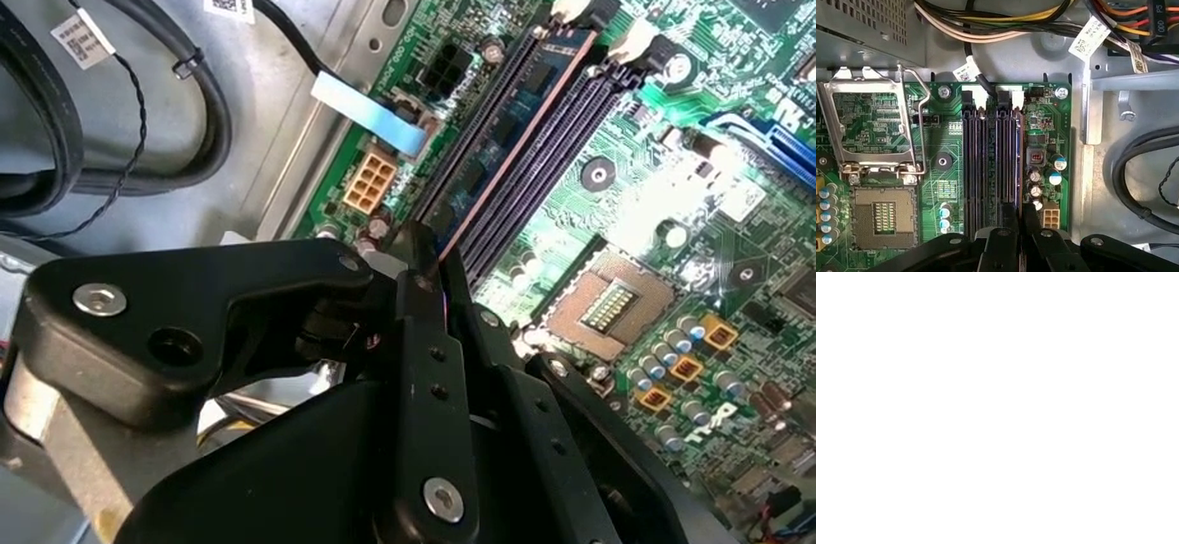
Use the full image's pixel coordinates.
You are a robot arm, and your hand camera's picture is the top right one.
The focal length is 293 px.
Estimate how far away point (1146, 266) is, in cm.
8.5
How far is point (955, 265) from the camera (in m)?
0.099
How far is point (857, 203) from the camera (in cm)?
18.1
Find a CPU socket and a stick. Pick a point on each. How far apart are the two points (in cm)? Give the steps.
CPU socket: pixel (881, 215), depth: about 18.5 cm
Stick: pixel (1021, 163), depth: about 16.7 cm
Gap in the image plane: about 9.5 cm
Depth gap = 18.5 - 16.7 = 1.8 cm
Total distance = sqrt(gap in the image plane^2 + depth gap^2) = sqrt(9.5^2 + 1.8^2) = 9.7 cm
